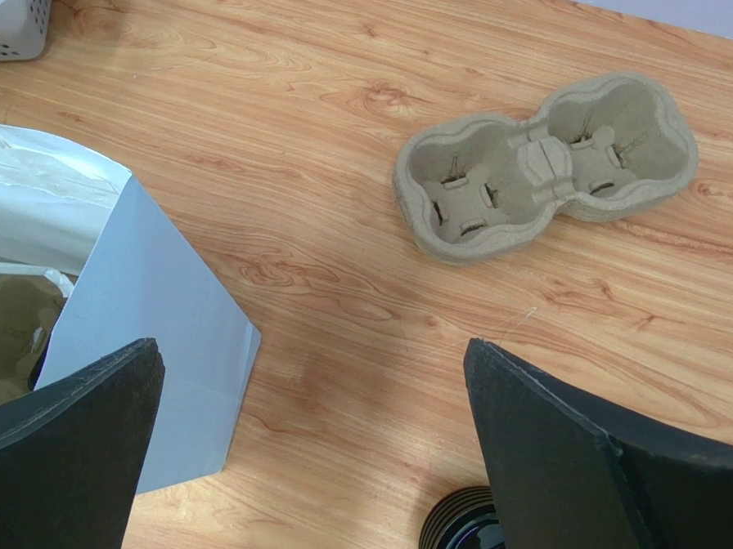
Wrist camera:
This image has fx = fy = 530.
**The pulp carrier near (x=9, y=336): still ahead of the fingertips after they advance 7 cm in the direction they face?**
yep

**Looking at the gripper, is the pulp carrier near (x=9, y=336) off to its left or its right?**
left

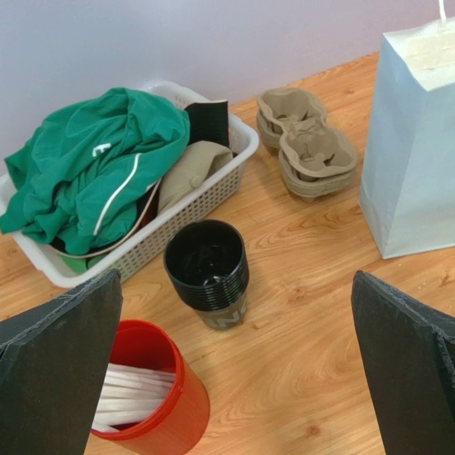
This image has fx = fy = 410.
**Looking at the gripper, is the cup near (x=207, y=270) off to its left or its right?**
left

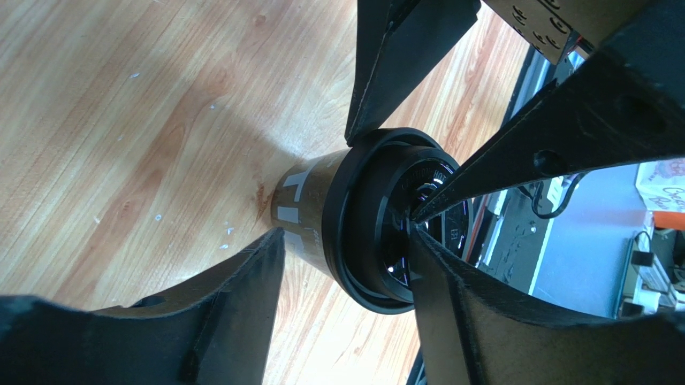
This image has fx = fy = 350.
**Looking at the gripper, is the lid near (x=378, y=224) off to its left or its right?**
right

